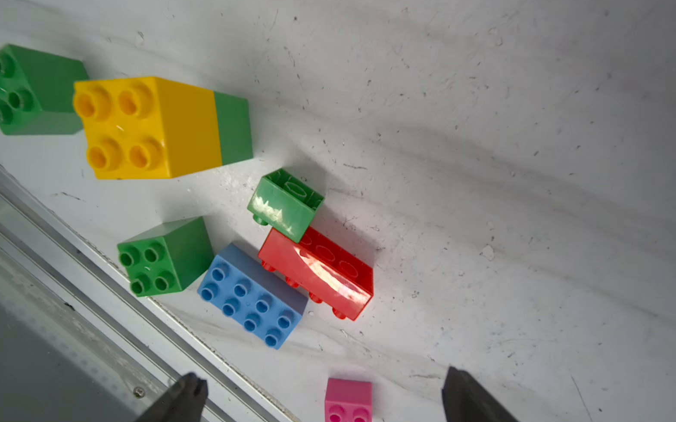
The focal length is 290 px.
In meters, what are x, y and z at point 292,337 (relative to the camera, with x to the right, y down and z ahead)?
(-0.033, 0.084, 0.199)

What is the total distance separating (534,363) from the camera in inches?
7.23

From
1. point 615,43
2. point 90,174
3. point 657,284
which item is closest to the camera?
point 615,43

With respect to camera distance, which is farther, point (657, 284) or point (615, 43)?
point (657, 284)

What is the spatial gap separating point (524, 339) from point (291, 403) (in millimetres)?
166

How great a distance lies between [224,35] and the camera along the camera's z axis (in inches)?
6.30

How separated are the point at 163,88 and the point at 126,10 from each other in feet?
0.363

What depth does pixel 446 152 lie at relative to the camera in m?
0.162

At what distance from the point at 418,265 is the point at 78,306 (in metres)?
0.261

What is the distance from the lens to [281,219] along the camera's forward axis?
0.145 meters

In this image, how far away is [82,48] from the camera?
170mm

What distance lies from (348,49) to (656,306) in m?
0.214

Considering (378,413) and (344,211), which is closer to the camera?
(344,211)

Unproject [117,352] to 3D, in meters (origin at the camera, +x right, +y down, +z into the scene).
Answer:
(-0.178, 0.107, 0.220)

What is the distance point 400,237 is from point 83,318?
255 millimetres

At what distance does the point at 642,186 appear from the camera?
6.11 inches

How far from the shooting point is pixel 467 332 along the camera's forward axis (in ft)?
0.603

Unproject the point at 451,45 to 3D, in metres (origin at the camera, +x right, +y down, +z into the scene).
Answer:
(0.056, -0.076, 0.150)

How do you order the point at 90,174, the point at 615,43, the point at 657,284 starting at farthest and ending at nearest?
1. the point at 90,174
2. the point at 657,284
3. the point at 615,43

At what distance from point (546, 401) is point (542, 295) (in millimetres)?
72

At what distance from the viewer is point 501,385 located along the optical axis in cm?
18.9

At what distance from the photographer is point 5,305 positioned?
0.224 meters

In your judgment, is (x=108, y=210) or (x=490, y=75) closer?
(x=490, y=75)
